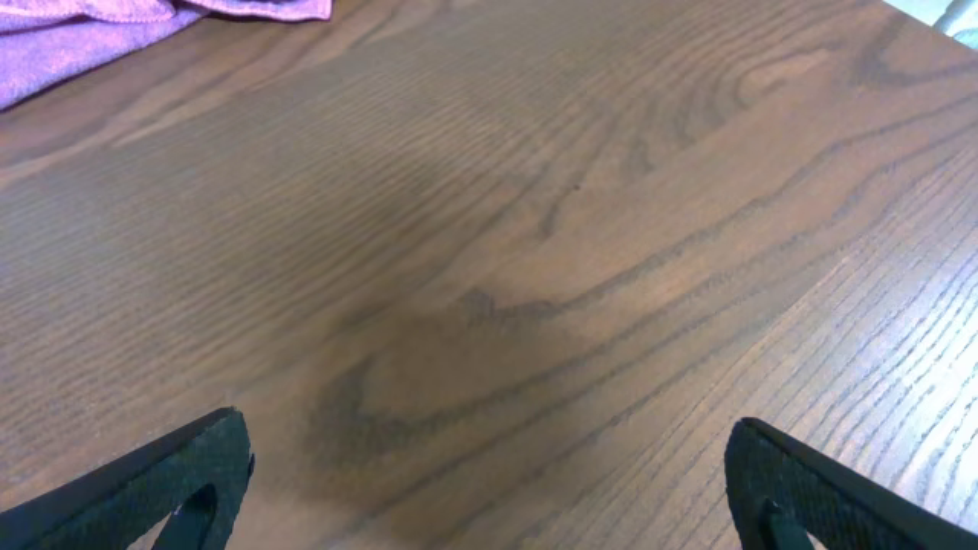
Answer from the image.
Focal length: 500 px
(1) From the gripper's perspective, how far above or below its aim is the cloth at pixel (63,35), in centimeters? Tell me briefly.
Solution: Go 7.8 cm up.
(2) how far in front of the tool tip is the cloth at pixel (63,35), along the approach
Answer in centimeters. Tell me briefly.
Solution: Roughly 23.0 cm.
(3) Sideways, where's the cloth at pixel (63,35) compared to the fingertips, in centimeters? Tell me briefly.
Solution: Just about 23.6 cm to the left.
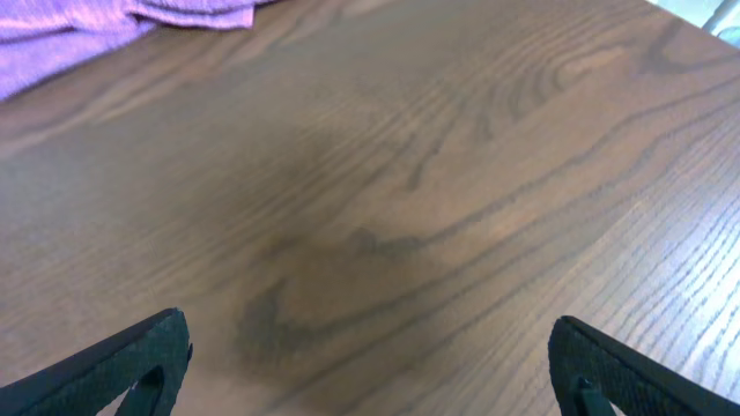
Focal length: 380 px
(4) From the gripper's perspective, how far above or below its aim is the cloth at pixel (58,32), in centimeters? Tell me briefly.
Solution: Go 7.4 cm up.
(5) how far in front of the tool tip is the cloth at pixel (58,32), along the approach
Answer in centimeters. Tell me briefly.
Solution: Roughly 23.7 cm.
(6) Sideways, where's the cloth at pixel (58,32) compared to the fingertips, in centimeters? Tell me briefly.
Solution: Just about 23.5 cm to the left.
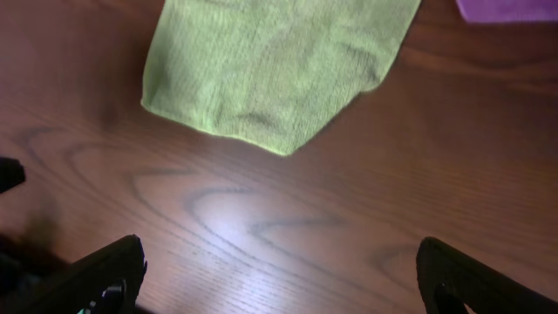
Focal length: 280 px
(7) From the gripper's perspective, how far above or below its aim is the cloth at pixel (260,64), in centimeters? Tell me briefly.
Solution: Go 3.0 cm up.
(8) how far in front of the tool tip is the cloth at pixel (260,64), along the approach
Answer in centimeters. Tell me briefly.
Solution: Roughly 27.9 cm.
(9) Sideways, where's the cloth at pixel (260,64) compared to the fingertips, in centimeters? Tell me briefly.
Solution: Just about 2.1 cm to the left.
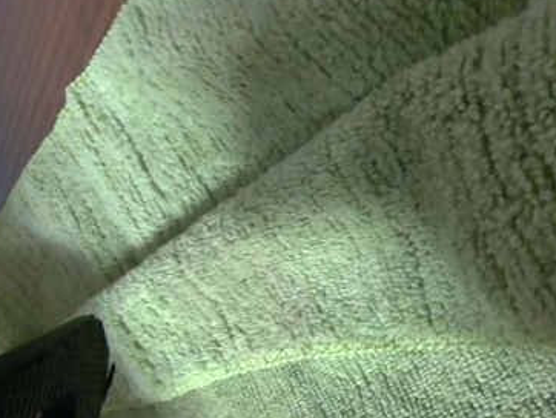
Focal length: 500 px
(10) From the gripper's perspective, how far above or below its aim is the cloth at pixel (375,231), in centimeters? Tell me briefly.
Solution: Go 1.7 cm up.
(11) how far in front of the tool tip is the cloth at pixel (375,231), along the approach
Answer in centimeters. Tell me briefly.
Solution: Roughly 2.1 cm.
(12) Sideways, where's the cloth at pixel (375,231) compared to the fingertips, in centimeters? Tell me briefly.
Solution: Just about 0.6 cm to the right.
